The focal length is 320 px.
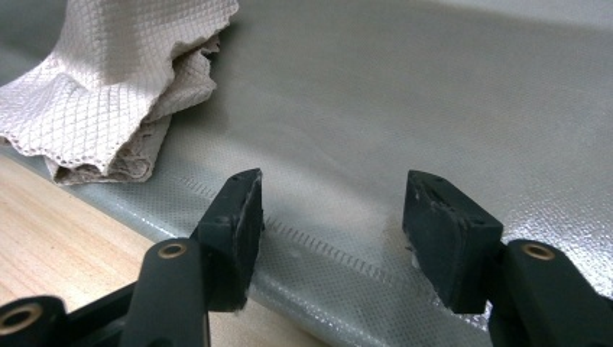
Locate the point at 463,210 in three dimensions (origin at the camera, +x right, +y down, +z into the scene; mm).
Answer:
(35, 8, 69)

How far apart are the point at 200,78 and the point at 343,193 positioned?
0.315ft

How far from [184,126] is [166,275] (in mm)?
105

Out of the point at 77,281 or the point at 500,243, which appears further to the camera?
the point at 77,281

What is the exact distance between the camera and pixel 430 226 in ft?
0.25

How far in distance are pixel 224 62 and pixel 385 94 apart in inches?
3.58

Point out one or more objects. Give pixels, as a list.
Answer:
- cloth (109,93)

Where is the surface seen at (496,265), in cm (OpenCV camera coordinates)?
(3.9, 1.9, 6.3)

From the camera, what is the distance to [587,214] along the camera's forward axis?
0.09m

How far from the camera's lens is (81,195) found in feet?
0.43

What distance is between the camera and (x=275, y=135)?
0.14 metres

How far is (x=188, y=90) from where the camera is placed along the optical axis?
141 millimetres

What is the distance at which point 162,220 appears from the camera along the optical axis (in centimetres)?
10.7

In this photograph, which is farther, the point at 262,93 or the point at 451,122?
the point at 262,93

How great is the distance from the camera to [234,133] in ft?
0.46

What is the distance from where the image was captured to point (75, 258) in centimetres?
11.7

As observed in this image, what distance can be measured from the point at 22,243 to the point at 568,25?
27.1cm

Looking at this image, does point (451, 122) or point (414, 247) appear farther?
point (451, 122)
